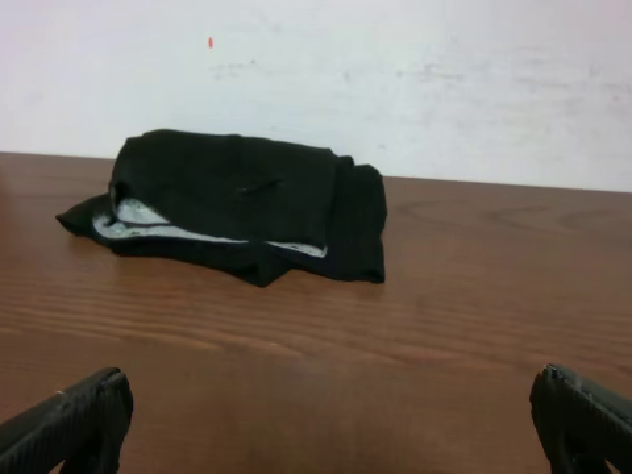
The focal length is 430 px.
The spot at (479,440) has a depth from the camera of two hundred sixty-three millimetres.
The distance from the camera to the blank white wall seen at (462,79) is five hundred thirty-eight millimetres.
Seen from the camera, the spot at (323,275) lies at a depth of four hundred two millimetres.
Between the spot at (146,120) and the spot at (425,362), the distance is five hundred one millimetres.
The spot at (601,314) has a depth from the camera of three hundred sixty-five millimetres.
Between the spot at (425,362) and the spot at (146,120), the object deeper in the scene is the spot at (146,120).
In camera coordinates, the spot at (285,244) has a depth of four hundred two millimetres.
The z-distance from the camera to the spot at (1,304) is three hundred sixty-two millimetres.
